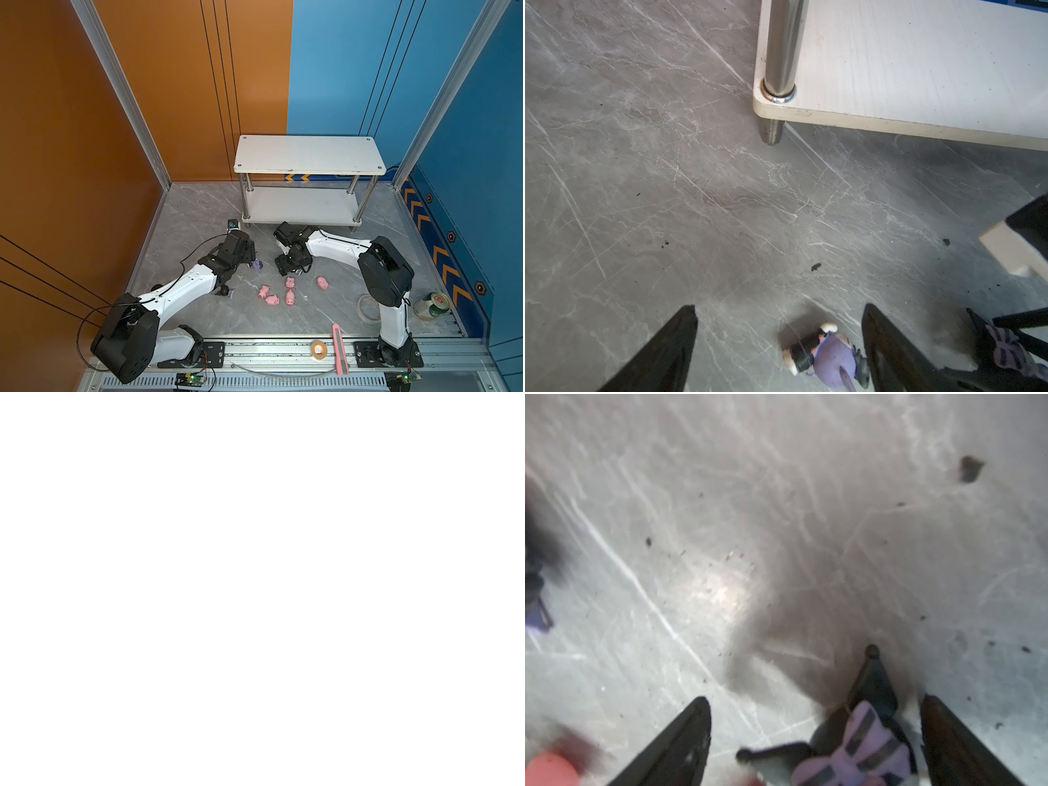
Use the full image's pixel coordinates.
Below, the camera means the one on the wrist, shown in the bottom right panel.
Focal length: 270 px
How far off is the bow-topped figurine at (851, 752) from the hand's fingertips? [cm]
2.1cm.
